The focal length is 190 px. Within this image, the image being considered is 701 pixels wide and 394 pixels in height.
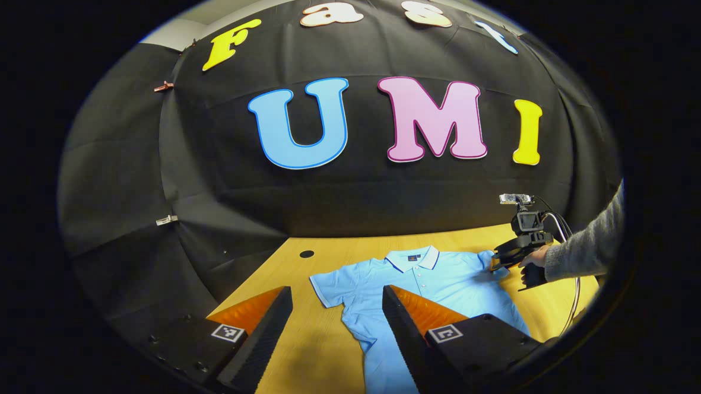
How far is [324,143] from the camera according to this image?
1.796 ft

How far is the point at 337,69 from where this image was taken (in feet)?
1.539

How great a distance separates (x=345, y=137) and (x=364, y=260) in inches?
16.97

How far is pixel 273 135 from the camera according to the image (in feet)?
1.784

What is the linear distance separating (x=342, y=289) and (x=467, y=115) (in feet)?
2.286

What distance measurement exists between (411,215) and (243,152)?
0.643 m

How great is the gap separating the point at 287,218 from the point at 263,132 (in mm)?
363

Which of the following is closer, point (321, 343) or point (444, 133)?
point (321, 343)

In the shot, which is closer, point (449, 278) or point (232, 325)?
point (232, 325)

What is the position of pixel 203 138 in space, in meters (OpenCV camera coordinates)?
(-0.574, -0.272, 0.551)

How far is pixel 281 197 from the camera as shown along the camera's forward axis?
2.098 feet

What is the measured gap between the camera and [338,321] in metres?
0.309

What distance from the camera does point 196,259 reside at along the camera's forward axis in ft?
1.760

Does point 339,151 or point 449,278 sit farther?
point 339,151

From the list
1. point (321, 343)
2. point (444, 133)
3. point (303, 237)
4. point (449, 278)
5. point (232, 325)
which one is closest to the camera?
point (232, 325)

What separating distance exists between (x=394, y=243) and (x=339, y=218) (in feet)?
0.729

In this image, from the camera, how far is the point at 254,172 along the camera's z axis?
603mm

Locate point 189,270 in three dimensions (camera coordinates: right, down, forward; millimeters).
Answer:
(-635, 331, 495)

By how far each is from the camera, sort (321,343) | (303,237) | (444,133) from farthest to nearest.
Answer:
(303,237), (444,133), (321,343)

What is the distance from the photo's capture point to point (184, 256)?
495mm

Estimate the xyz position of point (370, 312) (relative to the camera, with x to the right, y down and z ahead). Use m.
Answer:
(0.047, 0.271, 0.326)

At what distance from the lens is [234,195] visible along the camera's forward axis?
2.097 ft

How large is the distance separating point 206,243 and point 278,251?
308 millimetres
